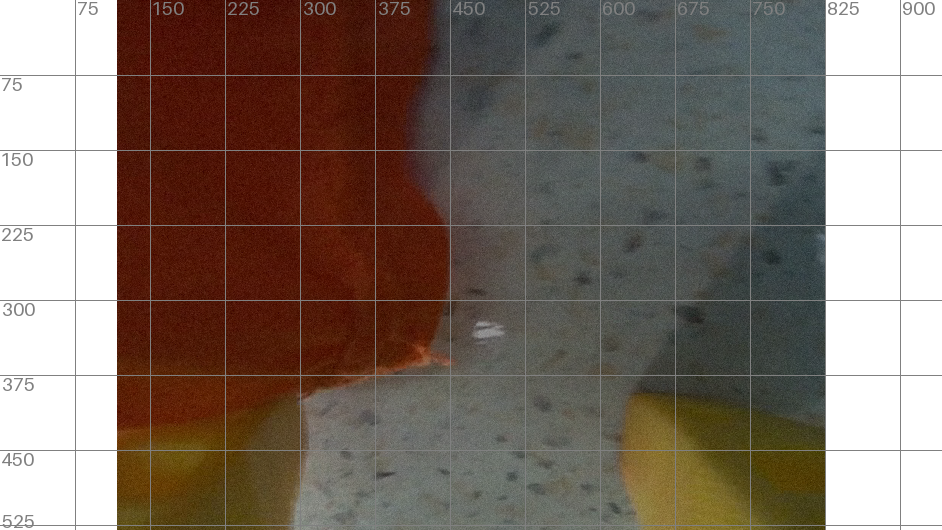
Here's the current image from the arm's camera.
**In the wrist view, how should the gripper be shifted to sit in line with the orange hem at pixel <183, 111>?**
left: 3.8 centimetres, up: 4.7 centimetres

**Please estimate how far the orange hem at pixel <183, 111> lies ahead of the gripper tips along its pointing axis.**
0.8 centimetres

